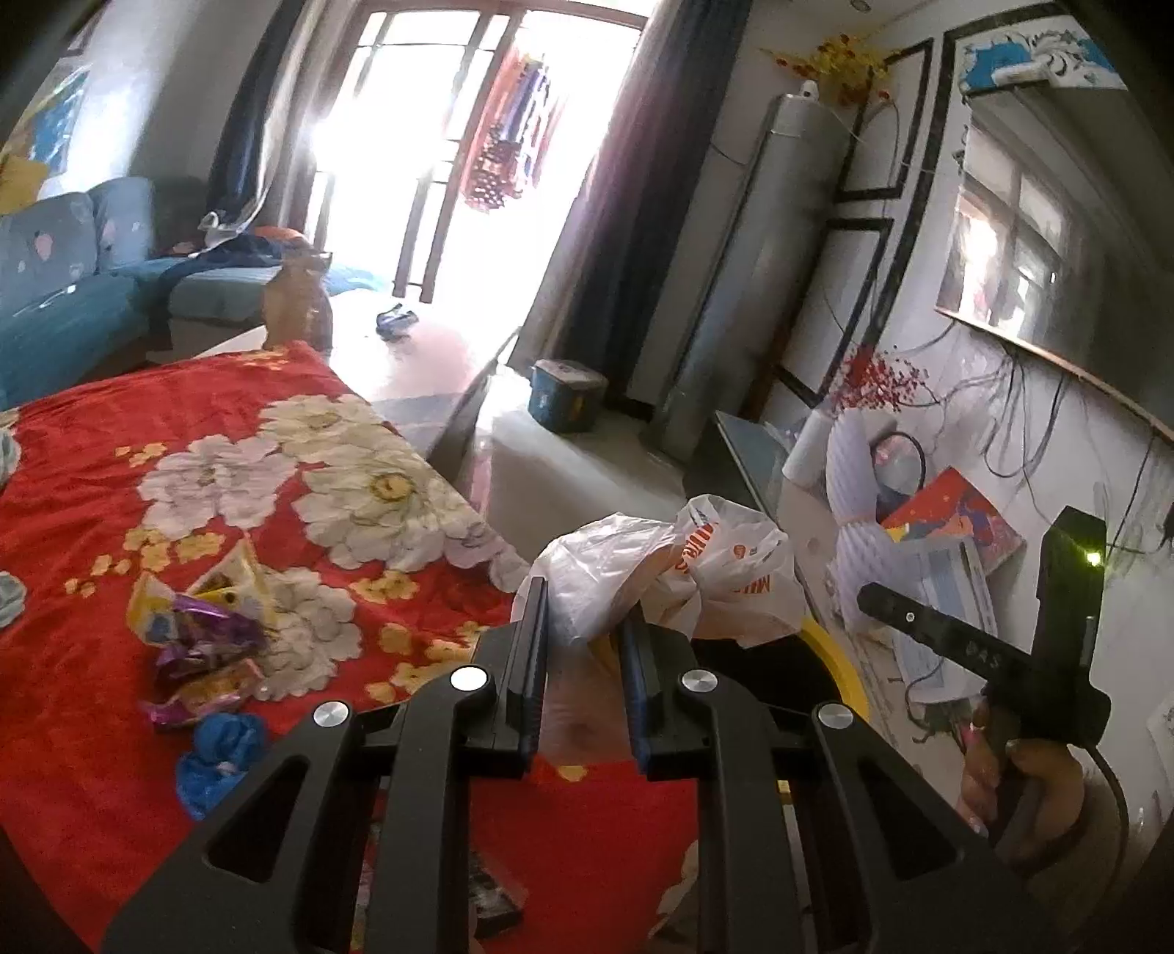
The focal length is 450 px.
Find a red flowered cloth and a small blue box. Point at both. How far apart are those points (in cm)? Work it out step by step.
Red flowered cloth: pixel (221, 456), depth ≈ 33.2 cm
Small blue box: pixel (566, 393), depth ≈ 186.0 cm
Offset in the image plane ≈ 44.1 cm
Depth offset = 186.0 − 33.2 = 152.8 cm
Distance = √(offset in the image plane² + depth offset²) = √(44.1² + 152.8²) = 159.0 cm
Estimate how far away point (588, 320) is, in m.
2.001
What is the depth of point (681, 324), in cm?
203.5
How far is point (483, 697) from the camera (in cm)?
7.2
